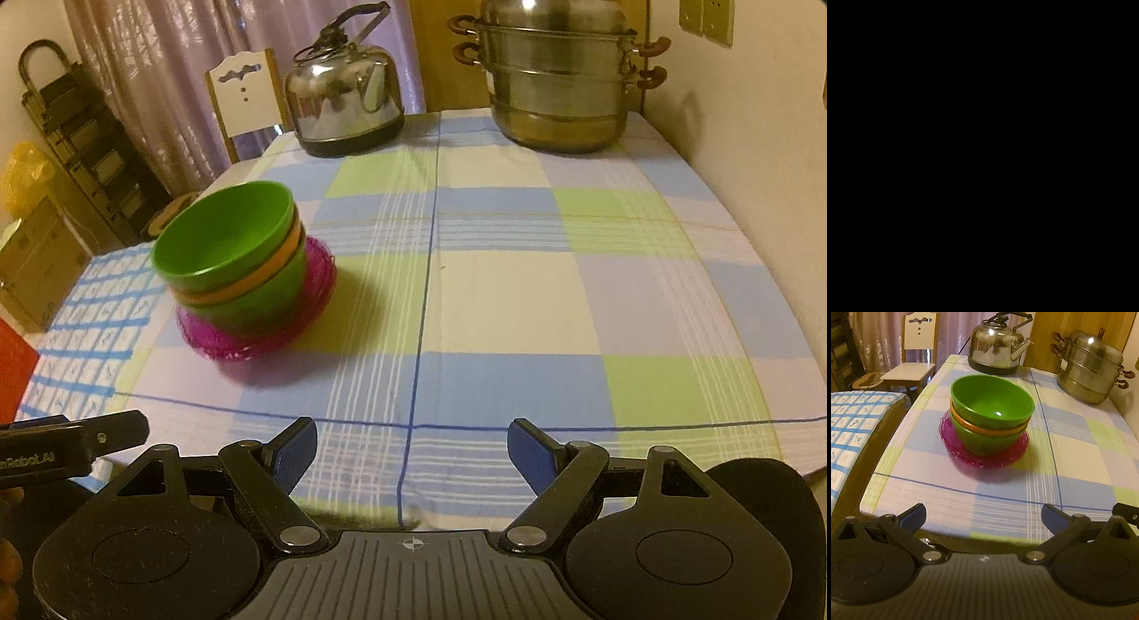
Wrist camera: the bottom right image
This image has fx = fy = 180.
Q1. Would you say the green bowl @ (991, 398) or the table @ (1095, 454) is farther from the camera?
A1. The table.

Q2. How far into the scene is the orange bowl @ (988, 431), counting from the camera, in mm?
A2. 270 mm.

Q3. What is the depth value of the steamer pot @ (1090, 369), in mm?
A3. 505 mm.

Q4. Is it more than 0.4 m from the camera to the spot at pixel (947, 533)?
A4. No.

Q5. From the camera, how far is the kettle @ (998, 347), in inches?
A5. 22 in.

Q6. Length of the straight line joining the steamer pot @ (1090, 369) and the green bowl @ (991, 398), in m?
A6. 0.47 m.

